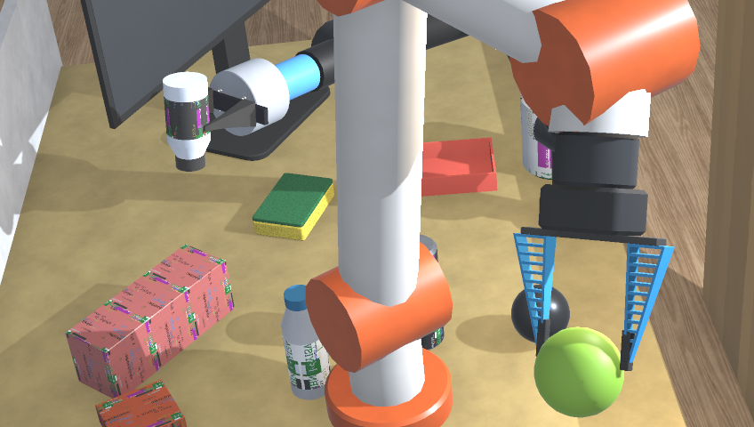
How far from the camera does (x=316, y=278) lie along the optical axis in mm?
1412

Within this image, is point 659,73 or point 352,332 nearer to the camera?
point 659,73

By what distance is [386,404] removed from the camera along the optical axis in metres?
1.470

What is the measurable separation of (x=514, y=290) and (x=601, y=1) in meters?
0.631

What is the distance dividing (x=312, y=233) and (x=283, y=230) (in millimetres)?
39

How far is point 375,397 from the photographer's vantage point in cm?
146.5

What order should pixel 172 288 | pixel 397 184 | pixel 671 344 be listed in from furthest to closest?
pixel 671 344 > pixel 172 288 > pixel 397 184

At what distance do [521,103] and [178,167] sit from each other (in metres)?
0.592

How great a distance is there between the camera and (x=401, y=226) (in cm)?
132.4

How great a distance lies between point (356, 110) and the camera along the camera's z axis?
1.230m

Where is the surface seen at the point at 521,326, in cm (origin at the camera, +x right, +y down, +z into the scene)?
(16.2, 12.7, 155.9)

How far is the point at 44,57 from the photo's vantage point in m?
2.151

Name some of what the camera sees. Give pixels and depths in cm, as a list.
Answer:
- box [150, 321]: 157.2 cm

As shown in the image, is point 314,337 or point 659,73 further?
point 314,337

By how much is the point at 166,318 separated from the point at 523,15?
0.667 metres

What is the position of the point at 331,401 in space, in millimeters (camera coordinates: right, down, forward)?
(-49, 201, 1486)

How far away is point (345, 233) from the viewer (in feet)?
4.413

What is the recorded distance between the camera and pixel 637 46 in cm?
109.0
